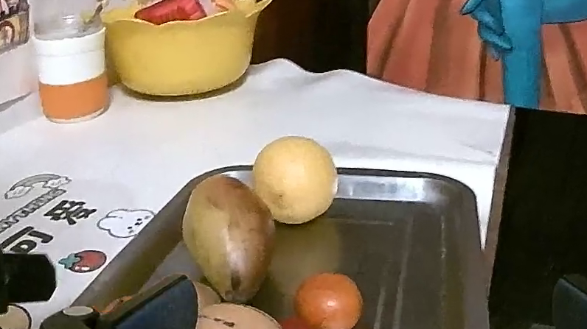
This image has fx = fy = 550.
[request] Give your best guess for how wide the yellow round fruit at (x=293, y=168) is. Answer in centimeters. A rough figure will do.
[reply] 5
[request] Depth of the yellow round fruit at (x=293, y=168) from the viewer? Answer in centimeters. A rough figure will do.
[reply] 34
